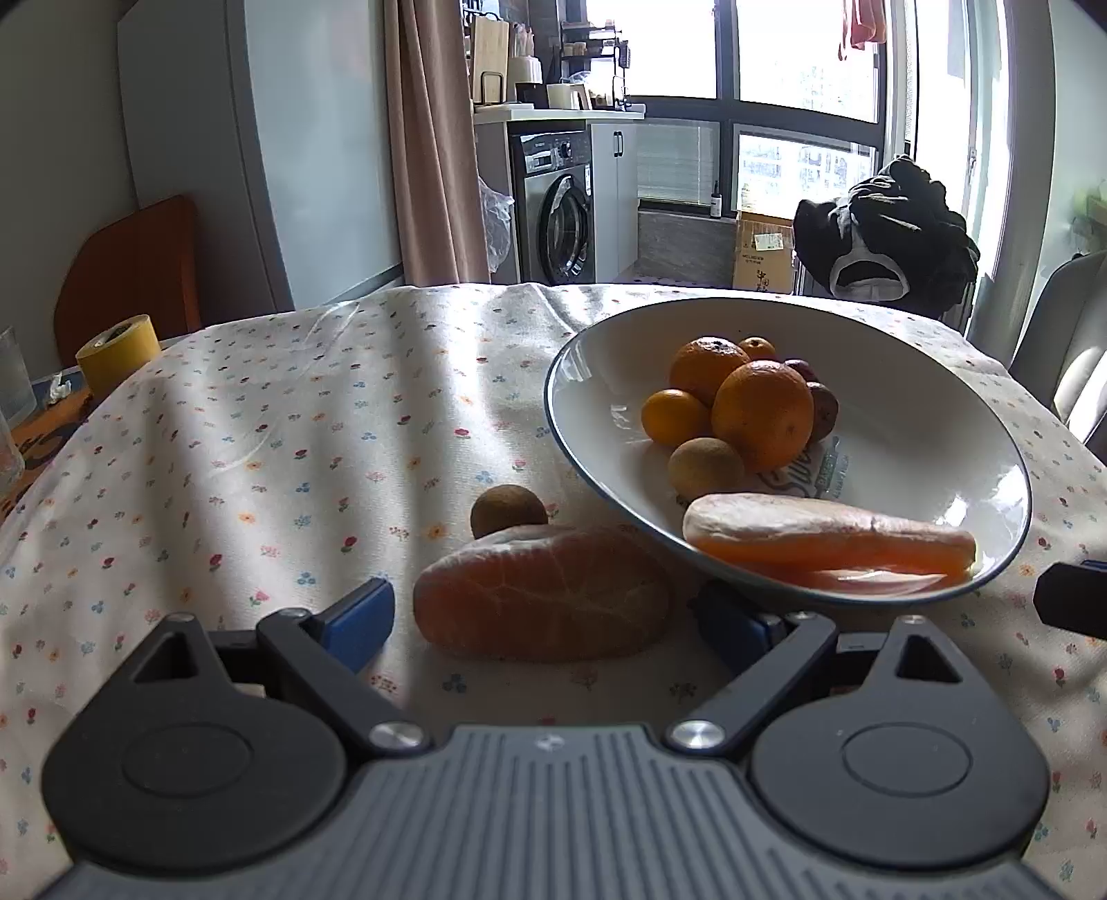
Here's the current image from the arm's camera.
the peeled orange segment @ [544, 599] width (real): 4 centimeters
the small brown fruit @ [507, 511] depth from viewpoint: 16 centimeters
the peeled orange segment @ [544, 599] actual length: 7 centimeters
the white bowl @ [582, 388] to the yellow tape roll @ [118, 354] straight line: 38 centimeters
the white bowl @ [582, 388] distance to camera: 20 centimeters
